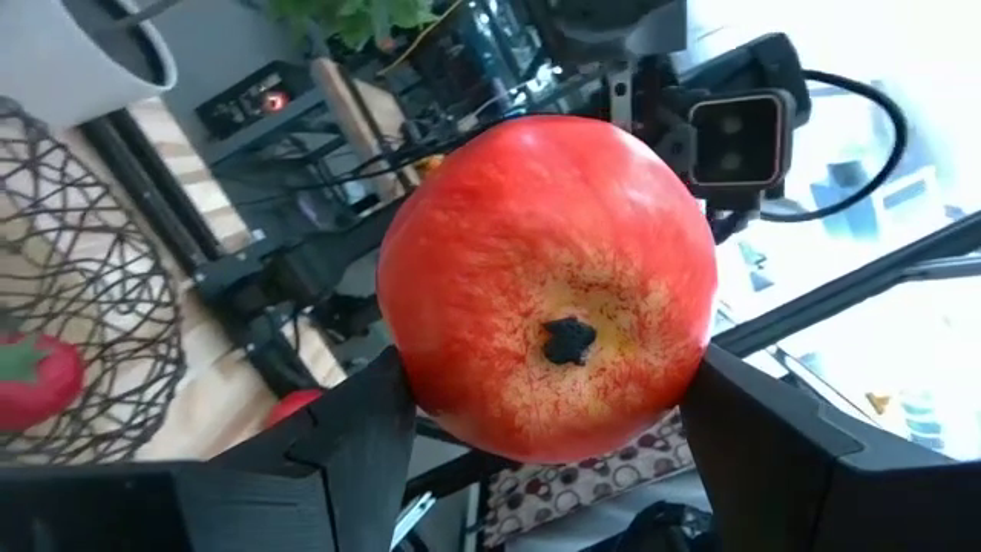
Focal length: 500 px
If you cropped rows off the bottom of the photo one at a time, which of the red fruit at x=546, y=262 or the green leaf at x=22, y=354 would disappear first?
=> the green leaf
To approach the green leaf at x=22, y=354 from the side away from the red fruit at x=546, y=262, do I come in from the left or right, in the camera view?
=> left
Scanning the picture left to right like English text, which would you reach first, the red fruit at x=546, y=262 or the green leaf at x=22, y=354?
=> the green leaf
